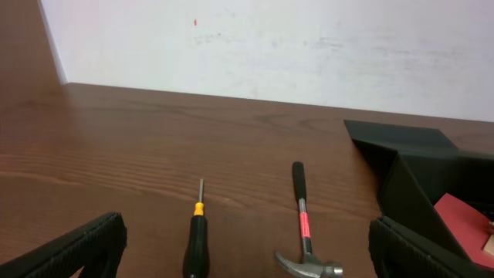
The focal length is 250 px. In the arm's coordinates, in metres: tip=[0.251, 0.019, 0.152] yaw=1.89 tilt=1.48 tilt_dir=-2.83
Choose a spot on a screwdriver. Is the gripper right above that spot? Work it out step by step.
Screwdriver: pixel (196, 259)
Going straight down, the gripper lands: below the image
Offset right in the image ≈ -0.043 m
Offset up in the image ≈ 0.081 m
Image right, in the arm's axes = (cos(yaw), sin(yaw)) = (cos(1.89), sin(1.89)) = (-0.314, 0.949)
Image up, in the arm's axes = (-sin(yaw), cos(yaw)) = (-0.949, -0.314)
Move = offset right · image right + offset up · image up = -0.043 · (-0.314, 0.949) + 0.081 · (-0.949, -0.314) = (-0.063, -0.066) m
New position = tip + move = (0.251, 0.019) + (-0.063, -0.066) = (0.188, -0.047) m
Length of the move = √((-0.063)² + (-0.066)²) = 0.091 m
Lined up (within 0.02 m)? 0.091 ≥ 0.02, so no
